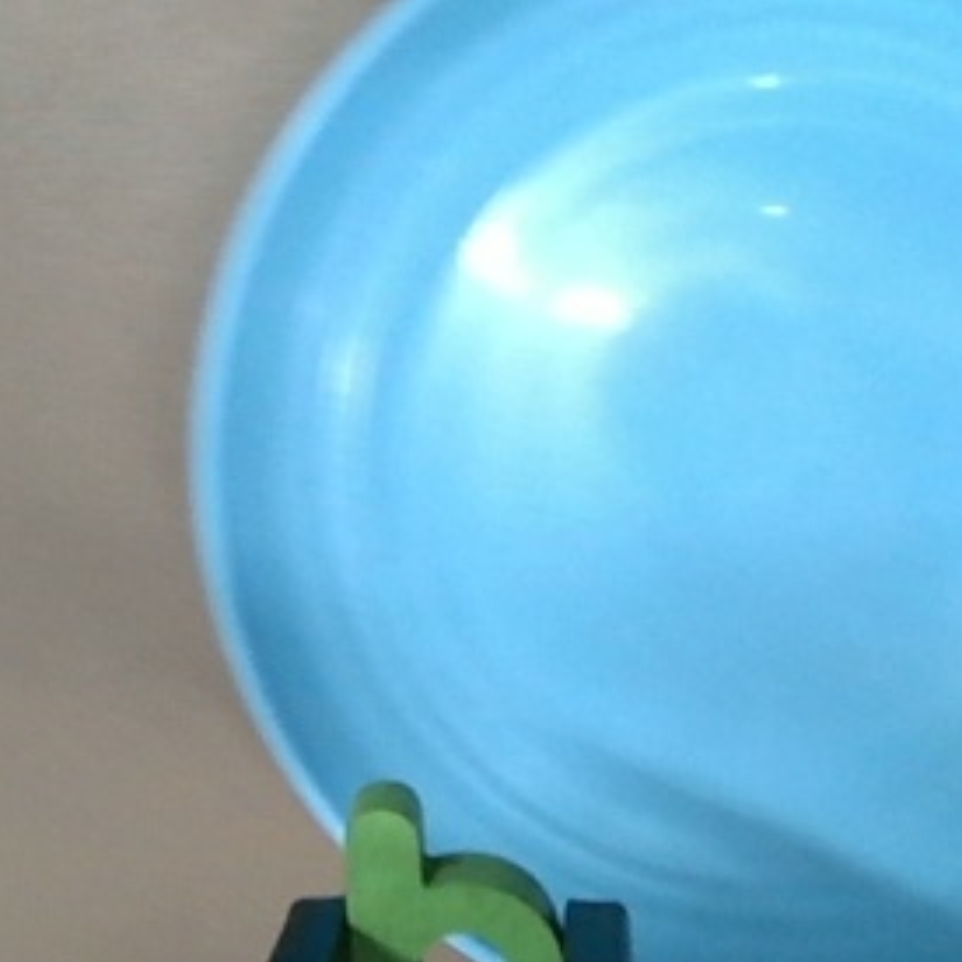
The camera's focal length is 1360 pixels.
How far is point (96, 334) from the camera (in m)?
0.258
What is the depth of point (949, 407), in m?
0.238
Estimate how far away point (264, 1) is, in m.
0.248
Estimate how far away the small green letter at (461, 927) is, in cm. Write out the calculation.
Real size ≈ 2.3 cm
Opposite edges: (351, 927), (554, 927)
Size in pixels = 554 − 351 = 203 px
Distance from the camera = focal length × real size / size in pixels = 1360 × 2.3 / 203 = 15.4 cm
